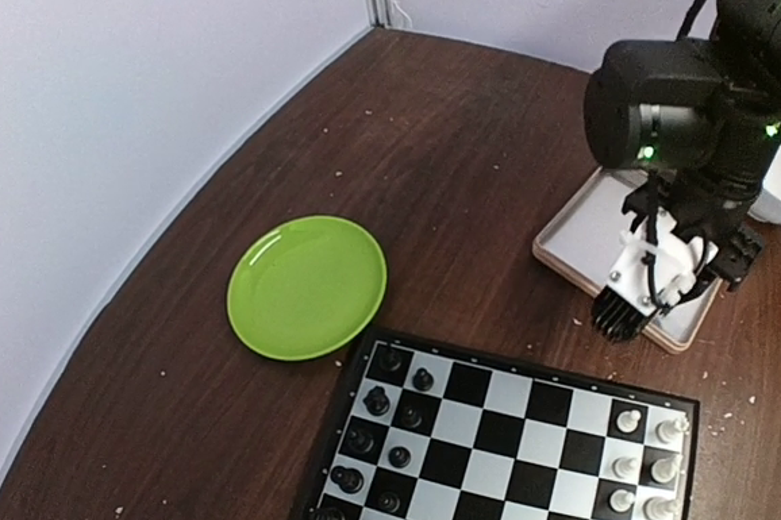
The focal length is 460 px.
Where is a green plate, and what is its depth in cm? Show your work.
Location: (307, 287)
Edge pixels: (249, 345), (363, 231)
Size in the image = sqrt((363 - 249)^2 + (345 - 231)^2) = 161 px
Physical size ≈ 14.8 cm
Distance = focal length * physical size / size in the image = 460 * 14.8 / 161 = 42.3 cm
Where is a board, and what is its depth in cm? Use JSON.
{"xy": [514, 446], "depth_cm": 31.8}
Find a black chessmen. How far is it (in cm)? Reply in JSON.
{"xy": [349, 480], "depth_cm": 30.8}
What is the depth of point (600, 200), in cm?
43.5
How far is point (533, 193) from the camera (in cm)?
44.6
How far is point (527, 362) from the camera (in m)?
0.349
